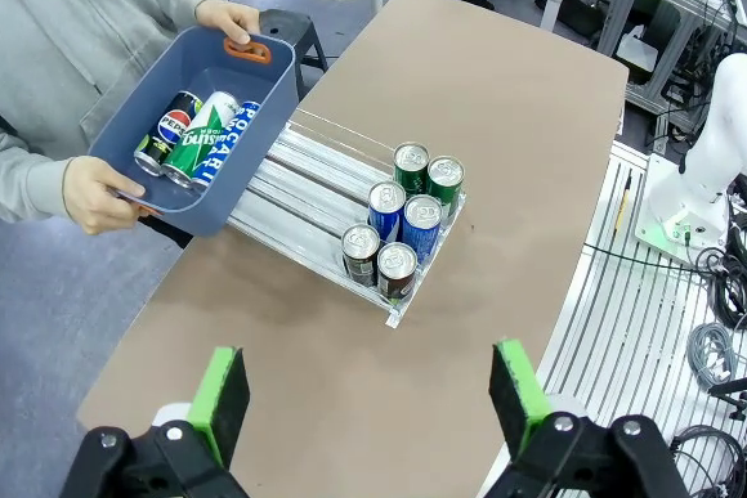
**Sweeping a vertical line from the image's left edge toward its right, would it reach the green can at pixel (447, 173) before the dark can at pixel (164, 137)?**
no

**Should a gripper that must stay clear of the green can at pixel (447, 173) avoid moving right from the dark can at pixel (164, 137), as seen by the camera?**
yes

